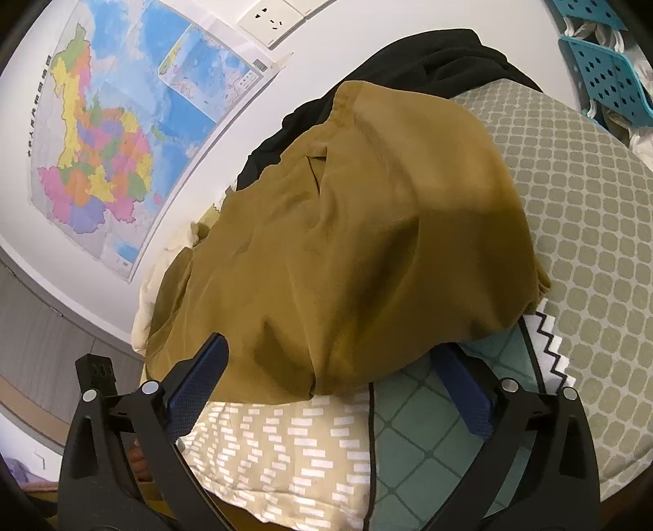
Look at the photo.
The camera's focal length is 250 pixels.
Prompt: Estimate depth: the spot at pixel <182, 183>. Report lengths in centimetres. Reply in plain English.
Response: The spot at pixel <182, 183> has a depth from the camera of 49.5 centimetres.

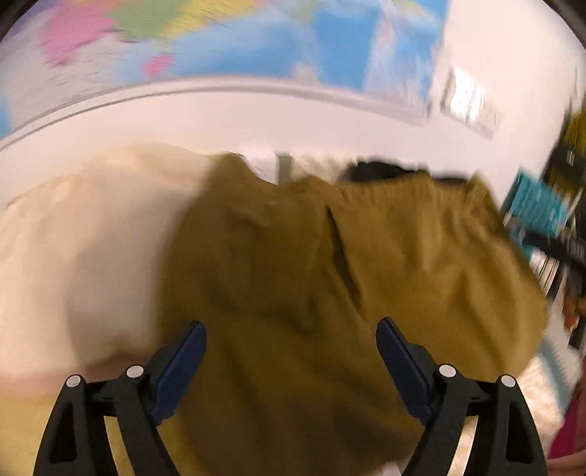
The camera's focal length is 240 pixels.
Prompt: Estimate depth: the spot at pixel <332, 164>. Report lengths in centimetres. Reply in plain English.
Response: The spot at pixel <332, 164> has a depth from the camera of 35.9 centimetres.

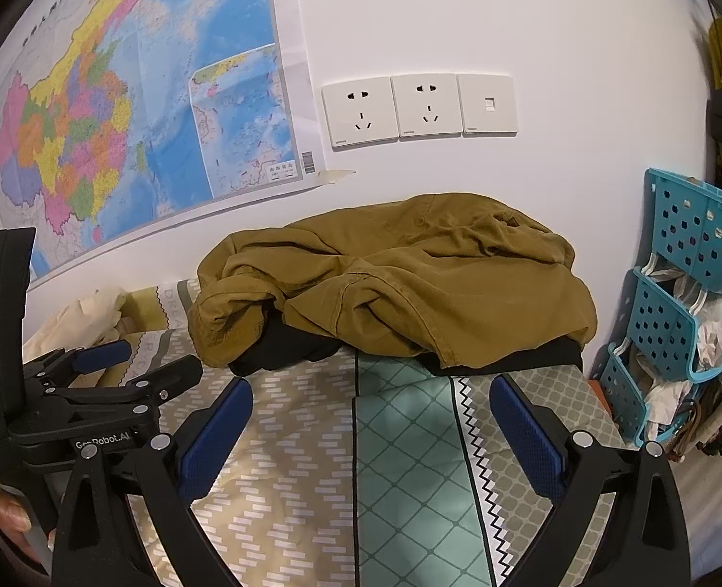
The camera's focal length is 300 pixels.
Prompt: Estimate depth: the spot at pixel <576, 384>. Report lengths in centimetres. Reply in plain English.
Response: The spot at pixel <576, 384> has a depth from the camera of 22.3 centimetres.

